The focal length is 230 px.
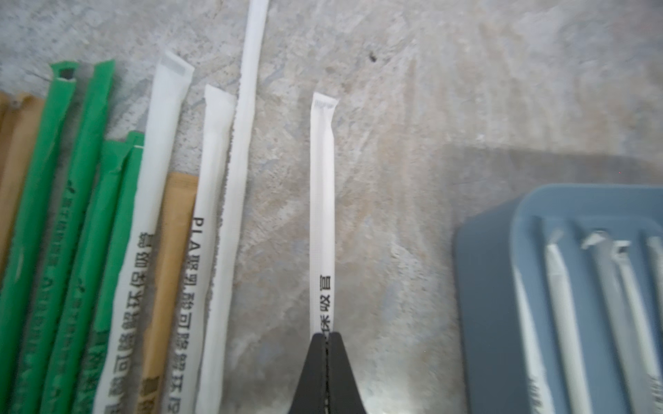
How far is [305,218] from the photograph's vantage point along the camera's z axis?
11.8cm

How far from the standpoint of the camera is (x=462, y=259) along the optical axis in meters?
0.123

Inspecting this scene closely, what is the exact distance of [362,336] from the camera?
0.114 m

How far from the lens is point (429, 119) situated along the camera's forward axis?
14.0 centimetres

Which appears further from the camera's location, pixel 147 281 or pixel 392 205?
pixel 392 205

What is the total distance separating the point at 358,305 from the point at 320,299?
0.020m

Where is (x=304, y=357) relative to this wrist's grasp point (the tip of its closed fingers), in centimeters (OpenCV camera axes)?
(-1.1, 1.4, 1.2)

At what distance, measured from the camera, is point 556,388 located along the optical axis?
12.2 centimetres

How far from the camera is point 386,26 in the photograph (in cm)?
14.4

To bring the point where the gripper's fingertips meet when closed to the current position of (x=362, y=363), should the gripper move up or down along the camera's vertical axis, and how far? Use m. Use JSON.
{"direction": "down", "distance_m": 0.019}

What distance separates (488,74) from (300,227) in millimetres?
156

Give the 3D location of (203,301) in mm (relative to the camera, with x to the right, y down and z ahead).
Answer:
(-55, 38, 104)

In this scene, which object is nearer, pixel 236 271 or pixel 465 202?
pixel 236 271

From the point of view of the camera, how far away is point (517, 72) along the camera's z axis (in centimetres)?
15.8

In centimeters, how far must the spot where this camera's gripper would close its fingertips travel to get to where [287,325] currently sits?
2.3

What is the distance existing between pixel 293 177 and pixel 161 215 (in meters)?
0.062

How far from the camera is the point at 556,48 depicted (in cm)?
16.8

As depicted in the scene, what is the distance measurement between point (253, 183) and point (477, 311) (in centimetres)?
12.3

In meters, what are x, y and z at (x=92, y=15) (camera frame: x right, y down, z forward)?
(-0.115, -0.090, 0.114)

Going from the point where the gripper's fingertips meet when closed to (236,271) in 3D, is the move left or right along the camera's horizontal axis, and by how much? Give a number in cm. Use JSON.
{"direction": "left", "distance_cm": 4.2}

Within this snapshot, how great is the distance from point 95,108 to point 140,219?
52 millimetres

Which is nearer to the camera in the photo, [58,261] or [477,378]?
[58,261]

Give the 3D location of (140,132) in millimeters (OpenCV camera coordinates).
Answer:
(-88, -34, 109)

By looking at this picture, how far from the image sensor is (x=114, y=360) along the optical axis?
9.0 cm

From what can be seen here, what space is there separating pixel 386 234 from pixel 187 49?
0.450 ft
